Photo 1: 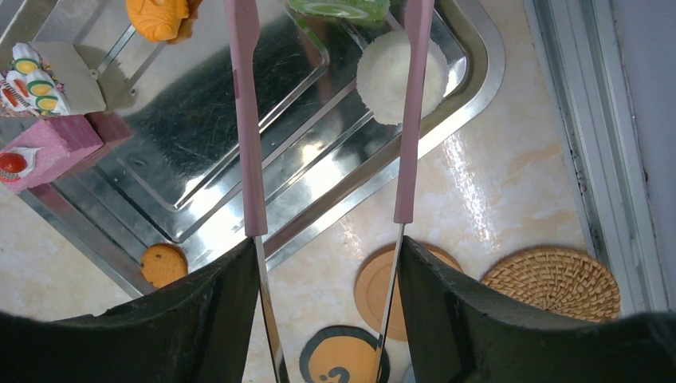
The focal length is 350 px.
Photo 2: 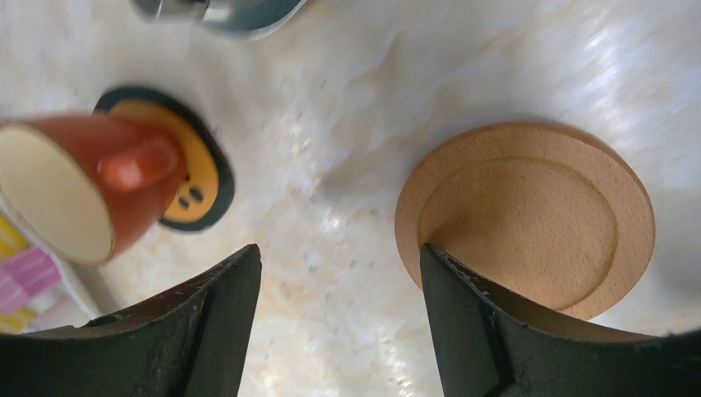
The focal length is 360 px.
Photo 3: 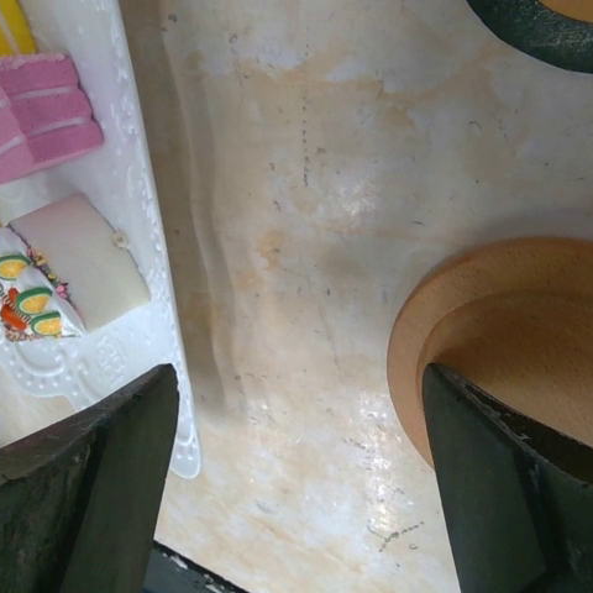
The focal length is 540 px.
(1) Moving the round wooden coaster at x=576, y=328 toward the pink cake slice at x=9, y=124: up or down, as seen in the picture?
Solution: up
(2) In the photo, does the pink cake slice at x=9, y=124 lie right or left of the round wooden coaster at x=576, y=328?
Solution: left
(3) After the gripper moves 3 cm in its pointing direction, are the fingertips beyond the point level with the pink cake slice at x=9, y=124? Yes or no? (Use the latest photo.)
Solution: no
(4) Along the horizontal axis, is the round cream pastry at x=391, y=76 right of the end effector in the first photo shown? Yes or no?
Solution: yes
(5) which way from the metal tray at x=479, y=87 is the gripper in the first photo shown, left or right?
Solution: left
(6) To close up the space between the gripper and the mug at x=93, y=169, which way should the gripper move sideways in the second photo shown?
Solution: left
